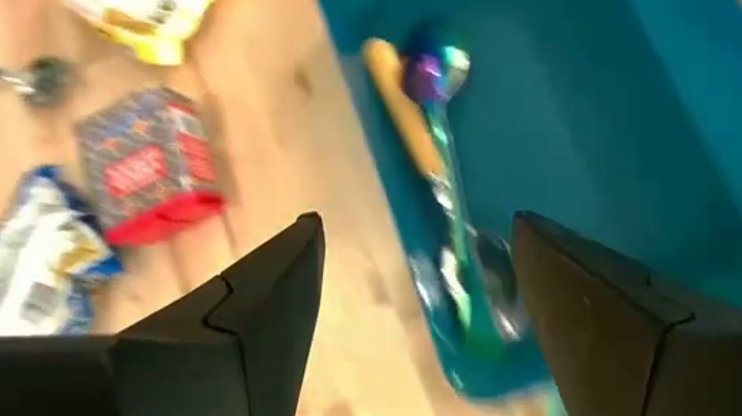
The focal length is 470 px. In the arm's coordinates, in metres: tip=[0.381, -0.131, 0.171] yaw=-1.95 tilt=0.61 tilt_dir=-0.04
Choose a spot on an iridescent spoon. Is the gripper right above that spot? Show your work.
Iridescent spoon: pixel (477, 267)
Where the gripper would land: (467, 254)
Offset right in the image ~ 0.005 m
Offset up in the image ~ -0.007 m
Image right, in the arm's axes = (cos(yaw), sin(yaw)) = (cos(-1.95), sin(-1.95)) = (-0.370, -0.929)
Image up, in the arm's axes = (-sin(yaw), cos(yaw)) = (0.929, -0.370)
Move = offset right * image right + offset up * image up = 0.005 * (-0.370, -0.929) + (-0.007) * (0.929, -0.370) = (-0.008, -0.002) m
Target = tip + move = (0.381, -0.131) + (-0.008, -0.002) = (0.373, -0.133) m
Length of the move = sqrt((-0.008)**2 + (-0.002)**2) = 0.008 m
Lined up (within 0.02 m)? 0.008 < 0.02, so yes
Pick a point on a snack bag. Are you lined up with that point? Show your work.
Snack bag: pixel (15, 293)
Where the gripper would land: (467, 254)
Offset right in the image ~ -0.277 m
Offset up in the image ~ -0.025 m
Image right, in the arm's axes = (cos(yaw), sin(yaw)) = (cos(-1.95), sin(-1.95)) = (-0.370, -0.929)
Image up, in the arm's axes = (-sin(yaw), cos(yaw)) = (0.929, -0.370)
Move = offset right * image right + offset up * image up = -0.277 * (-0.370, -0.929) + (-0.025) * (0.929, -0.370) = (0.079, 0.267) m
Target = tip + move = (0.381, -0.131) + (0.079, 0.267) = (0.460, 0.136) m
Length of the move = sqrt(0.079**2 + 0.267**2) = 0.278 m
Lined up (within 0.02 m)? 0.278 >= 0.02, so no
